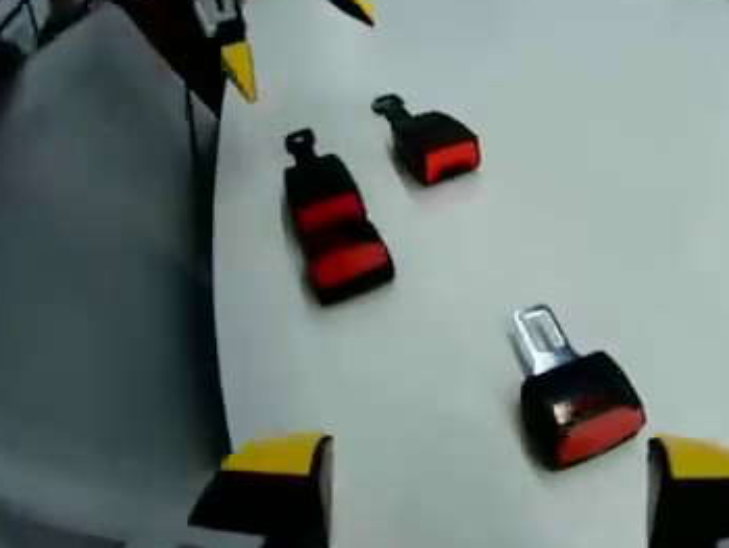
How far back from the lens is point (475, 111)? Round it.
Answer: Approximately 15 in
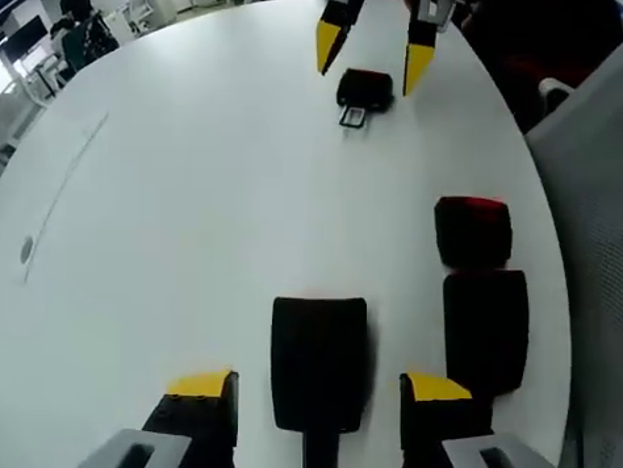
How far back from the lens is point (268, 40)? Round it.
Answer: Approximately 13 in
